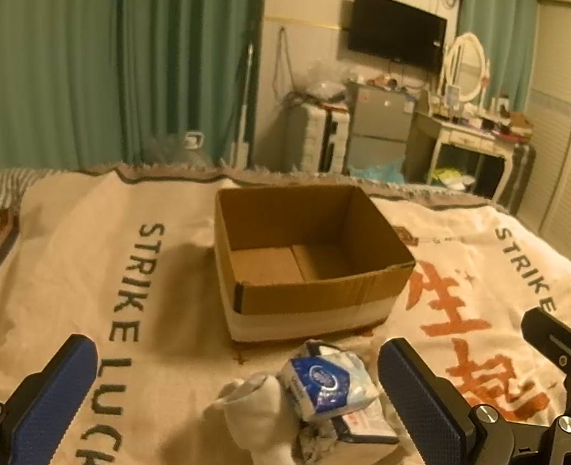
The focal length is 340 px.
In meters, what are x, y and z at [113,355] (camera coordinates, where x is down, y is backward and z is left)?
(0.145, -0.344, 0.198)

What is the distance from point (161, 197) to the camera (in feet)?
1.973

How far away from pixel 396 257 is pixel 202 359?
0.876 feet

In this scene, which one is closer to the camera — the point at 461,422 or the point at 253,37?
the point at 461,422

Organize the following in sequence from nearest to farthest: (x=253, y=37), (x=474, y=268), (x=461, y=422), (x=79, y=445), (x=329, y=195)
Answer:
(x=461, y=422)
(x=79, y=445)
(x=329, y=195)
(x=474, y=268)
(x=253, y=37)

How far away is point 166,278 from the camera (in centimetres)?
45.0

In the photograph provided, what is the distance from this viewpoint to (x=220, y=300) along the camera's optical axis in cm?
43.5

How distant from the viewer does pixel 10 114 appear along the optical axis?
0.816 metres

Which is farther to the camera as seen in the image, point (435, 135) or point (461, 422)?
point (435, 135)

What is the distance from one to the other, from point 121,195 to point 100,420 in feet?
1.410

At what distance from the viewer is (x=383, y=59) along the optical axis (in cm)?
206.1

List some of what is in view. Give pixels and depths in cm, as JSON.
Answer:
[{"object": "blue-and-white soft tissue pack", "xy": [326, 386], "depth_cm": 24.2}, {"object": "white sock", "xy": [274, 441], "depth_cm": 23.6}]

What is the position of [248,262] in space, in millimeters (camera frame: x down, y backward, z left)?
(44, -501, 54)

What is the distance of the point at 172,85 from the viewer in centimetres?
202.2

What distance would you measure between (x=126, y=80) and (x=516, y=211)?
305.0 cm

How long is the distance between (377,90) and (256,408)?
1941 mm

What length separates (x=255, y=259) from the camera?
1.668ft

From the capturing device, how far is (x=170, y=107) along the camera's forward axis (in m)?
2.095
